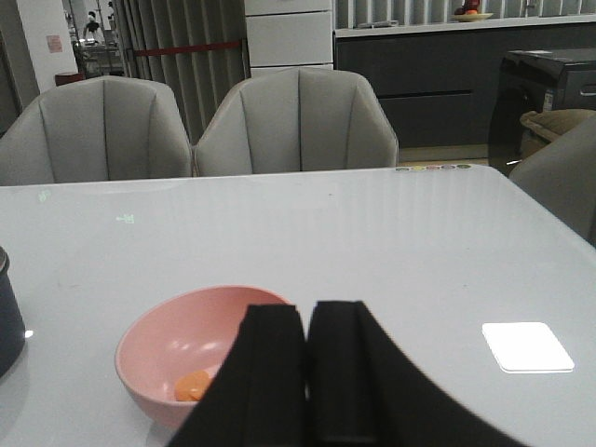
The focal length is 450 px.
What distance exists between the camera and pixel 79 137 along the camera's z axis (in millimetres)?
1151

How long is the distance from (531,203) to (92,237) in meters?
0.642

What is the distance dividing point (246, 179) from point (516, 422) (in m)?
0.637

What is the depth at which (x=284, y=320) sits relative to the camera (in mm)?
100

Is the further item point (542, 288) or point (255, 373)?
point (542, 288)

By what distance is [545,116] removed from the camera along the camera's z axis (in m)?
1.513

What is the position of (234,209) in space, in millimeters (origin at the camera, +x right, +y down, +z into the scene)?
(-109, -8, 734)

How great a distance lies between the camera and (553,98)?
157.1 cm

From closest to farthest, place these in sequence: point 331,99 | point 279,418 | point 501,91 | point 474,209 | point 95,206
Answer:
point 279,418, point 474,209, point 95,206, point 331,99, point 501,91

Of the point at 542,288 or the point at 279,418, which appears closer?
the point at 279,418

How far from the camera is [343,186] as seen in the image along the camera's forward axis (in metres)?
0.794

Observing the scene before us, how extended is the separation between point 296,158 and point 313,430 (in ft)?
3.566

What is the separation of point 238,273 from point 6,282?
23.1 centimetres

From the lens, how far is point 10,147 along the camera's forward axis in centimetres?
107.8

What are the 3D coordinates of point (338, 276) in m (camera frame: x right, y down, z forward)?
(0.042, 0.071, 0.522)

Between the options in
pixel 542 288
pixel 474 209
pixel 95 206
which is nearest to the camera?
pixel 542 288

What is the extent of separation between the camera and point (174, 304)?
1.266 feet

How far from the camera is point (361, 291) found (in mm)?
489

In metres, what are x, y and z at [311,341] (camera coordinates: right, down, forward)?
(0.002, 0.028, 0.100)

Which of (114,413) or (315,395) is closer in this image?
(315,395)

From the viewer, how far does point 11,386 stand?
38.8cm

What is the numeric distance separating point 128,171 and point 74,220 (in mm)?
447
